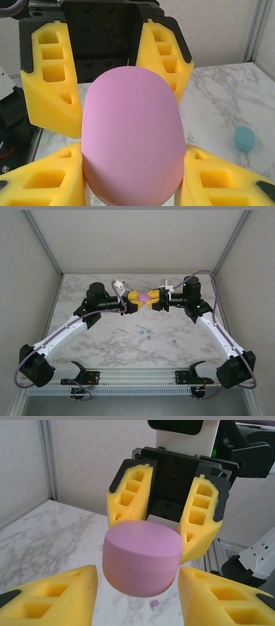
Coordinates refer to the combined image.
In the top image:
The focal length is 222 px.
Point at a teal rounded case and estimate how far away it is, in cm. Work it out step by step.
Position in the image: (243, 138)
Endpoints: (244, 126), (244, 152)
Size in the image = 152 - 126 = 26 px
Physical size ≈ 6.0 cm
Depth = focal length · physical size / size in the image = 222 · 6.0 / 26 = 51.2 cm
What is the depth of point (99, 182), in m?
0.074
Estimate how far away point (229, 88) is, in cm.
68.3
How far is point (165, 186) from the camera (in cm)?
7.5
